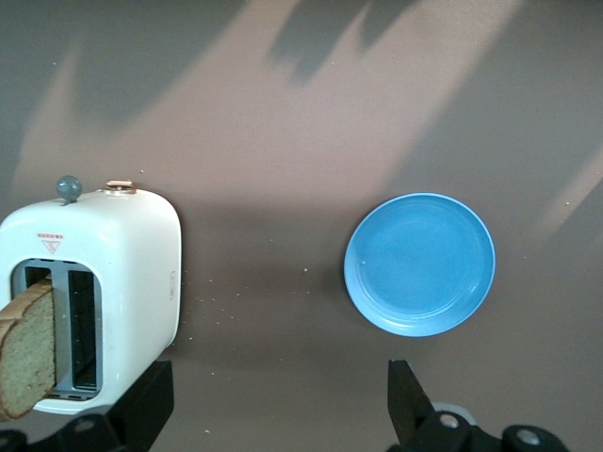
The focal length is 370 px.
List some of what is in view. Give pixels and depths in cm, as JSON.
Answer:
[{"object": "toaster", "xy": [122, 282], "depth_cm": 35.4}]

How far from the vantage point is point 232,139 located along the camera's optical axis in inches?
18.87

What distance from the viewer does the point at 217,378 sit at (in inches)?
21.60

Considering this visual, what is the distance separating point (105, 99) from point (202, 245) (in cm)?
22.7

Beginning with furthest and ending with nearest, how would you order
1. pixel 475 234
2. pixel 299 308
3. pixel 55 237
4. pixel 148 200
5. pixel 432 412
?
1. pixel 299 308
2. pixel 475 234
3. pixel 148 200
4. pixel 55 237
5. pixel 432 412

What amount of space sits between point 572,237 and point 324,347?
37.8 centimetres

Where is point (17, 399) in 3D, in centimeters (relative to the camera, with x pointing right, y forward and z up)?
(-25.4, 32.2, -15.0)

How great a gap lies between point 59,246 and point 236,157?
229 mm

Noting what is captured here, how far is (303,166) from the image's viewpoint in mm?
485

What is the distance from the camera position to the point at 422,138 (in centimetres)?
47.5

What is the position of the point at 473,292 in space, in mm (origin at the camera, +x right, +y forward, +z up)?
(231, 498, -85)

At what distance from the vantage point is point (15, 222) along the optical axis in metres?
0.338

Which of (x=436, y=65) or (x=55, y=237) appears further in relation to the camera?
(x=436, y=65)

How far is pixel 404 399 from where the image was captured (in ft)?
0.401

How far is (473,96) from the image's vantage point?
0.464 m

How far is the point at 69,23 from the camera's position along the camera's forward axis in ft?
1.492

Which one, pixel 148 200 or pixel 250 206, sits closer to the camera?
pixel 148 200

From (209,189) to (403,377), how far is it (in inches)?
16.20
